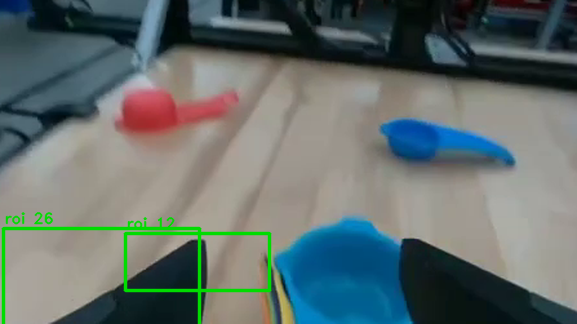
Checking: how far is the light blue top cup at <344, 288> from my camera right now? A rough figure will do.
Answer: 22 cm
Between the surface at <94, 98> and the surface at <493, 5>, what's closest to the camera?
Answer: The surface at <94, 98>
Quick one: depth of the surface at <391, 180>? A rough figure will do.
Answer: 38 cm
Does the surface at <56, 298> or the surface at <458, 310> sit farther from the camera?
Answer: The surface at <56, 298>
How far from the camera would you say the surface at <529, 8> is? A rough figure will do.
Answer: 346 cm
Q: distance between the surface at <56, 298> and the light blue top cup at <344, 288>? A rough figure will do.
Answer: 17 cm
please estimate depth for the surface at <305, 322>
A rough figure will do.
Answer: 17 cm
